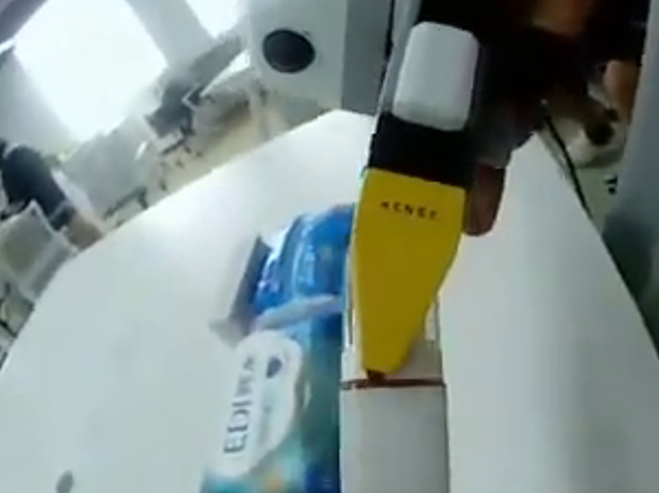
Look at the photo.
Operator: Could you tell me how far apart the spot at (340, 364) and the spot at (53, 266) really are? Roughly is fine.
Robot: Going straight from the spot at (340, 364) to the spot at (53, 266) covers 3.04 m.
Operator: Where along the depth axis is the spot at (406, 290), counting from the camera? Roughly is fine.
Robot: The distance from the camera to the spot at (406, 290) is 0.11 m.
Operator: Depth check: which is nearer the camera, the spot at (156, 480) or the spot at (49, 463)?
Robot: Between the spot at (156, 480) and the spot at (49, 463), the lens is nearest to the spot at (156, 480).
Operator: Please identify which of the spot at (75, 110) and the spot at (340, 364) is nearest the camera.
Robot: Of the two, the spot at (75, 110) and the spot at (340, 364), the one nearest the camera is the spot at (340, 364).
